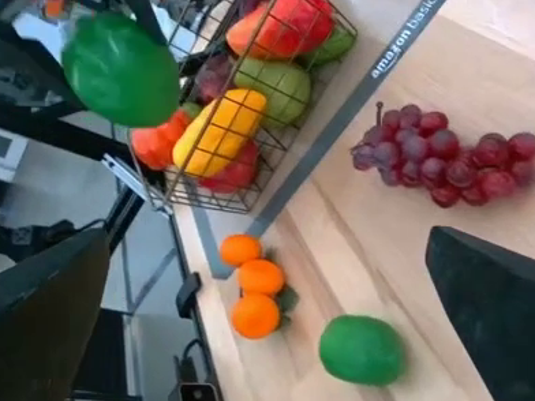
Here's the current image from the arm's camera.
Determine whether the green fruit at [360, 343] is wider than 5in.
nope
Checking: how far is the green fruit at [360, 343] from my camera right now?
~11.9in
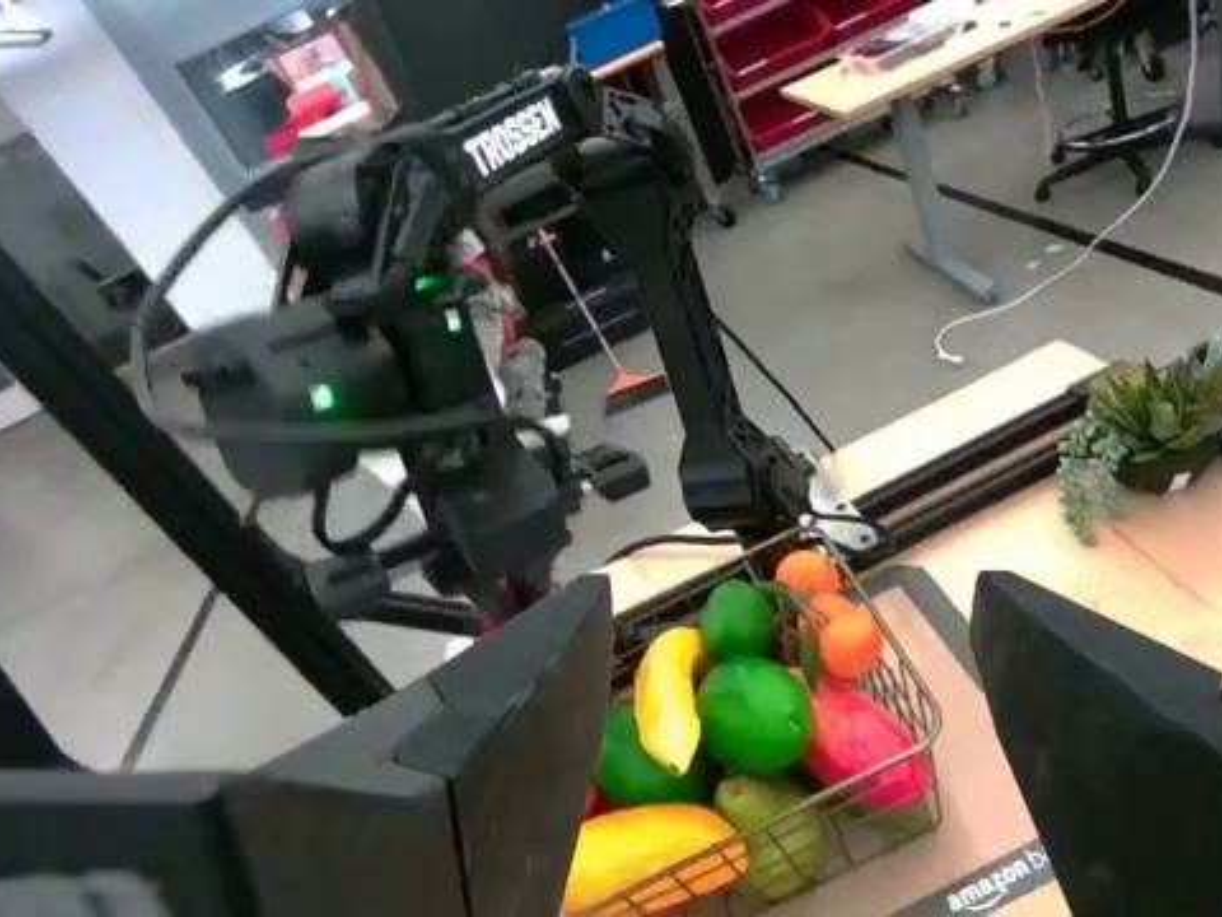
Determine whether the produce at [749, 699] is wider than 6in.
nope
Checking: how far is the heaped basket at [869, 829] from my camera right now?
~21.1in
